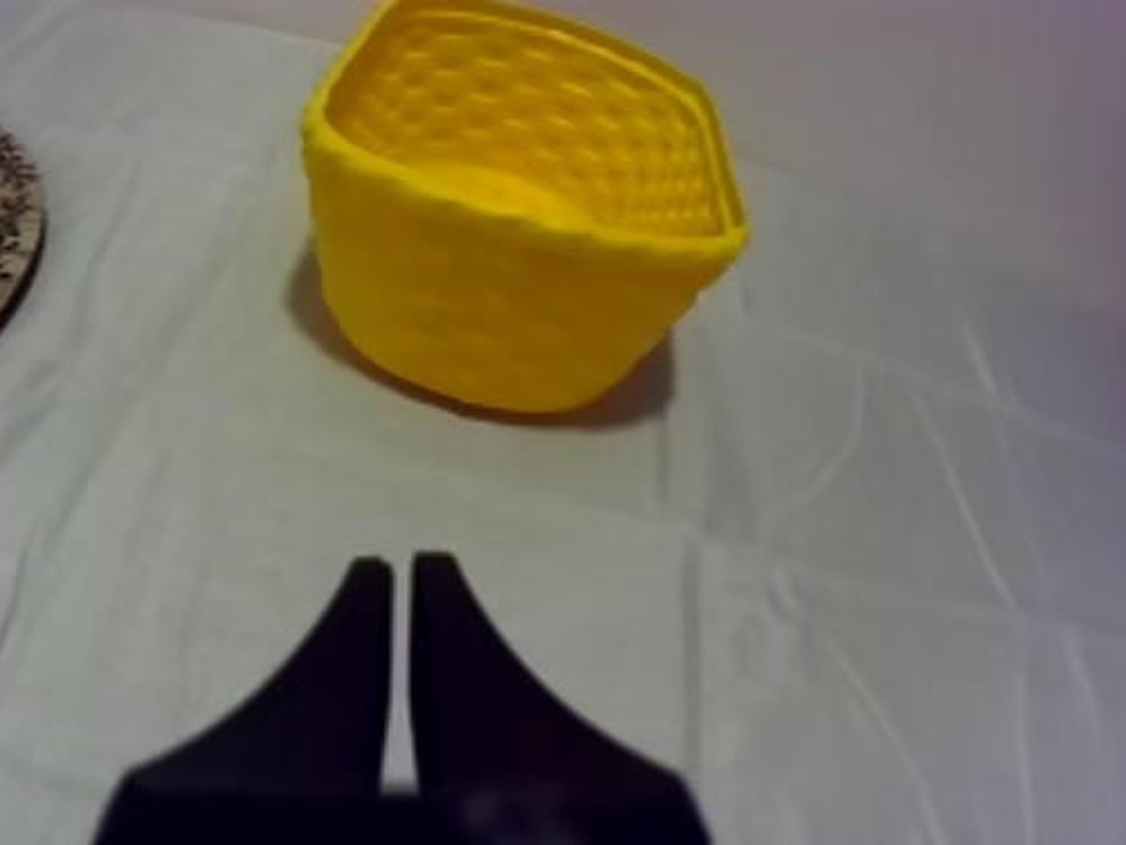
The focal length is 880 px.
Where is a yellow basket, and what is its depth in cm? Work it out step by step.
Position in the image: (571, 275)
Edge pixels: (304, 129), (704, 285)
Apparent span = √((704 − 304)² + (285 − 129)²) = 429 px
Real span ≈ 16.0 cm
Depth = focal length × real span / apparent span = 880 × 16.0 / 429 = 32.8 cm
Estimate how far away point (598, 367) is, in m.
0.354
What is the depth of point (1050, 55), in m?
0.523
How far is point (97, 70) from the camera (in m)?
0.514
